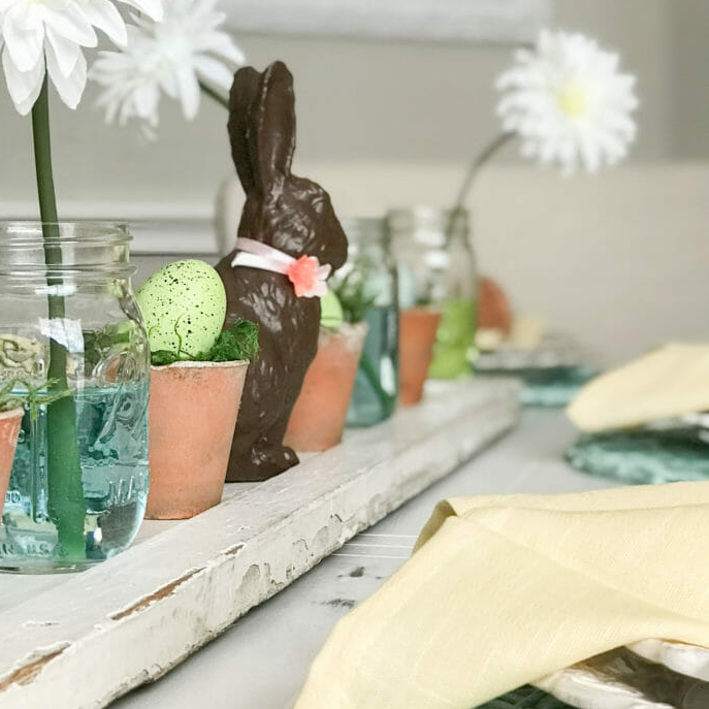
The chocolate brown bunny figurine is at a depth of 0.943 m.
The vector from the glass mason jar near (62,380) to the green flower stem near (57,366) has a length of 0.005 m.
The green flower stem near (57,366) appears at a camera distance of 0.754 m.
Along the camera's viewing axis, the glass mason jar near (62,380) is 0.754 m out.
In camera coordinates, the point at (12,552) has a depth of 0.764 m.
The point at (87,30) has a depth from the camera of 0.714 m.
